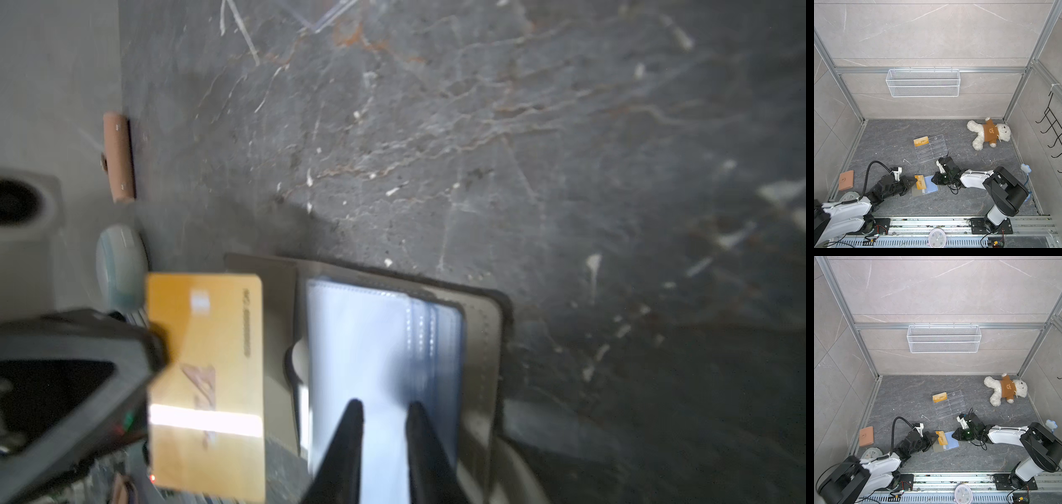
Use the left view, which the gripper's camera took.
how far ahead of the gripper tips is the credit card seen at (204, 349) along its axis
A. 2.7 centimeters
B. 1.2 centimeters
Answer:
A. 2.7 centimeters
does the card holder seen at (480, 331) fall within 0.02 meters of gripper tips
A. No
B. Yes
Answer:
A. No
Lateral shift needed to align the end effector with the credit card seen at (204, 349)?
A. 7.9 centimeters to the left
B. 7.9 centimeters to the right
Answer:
A. 7.9 centimeters to the left
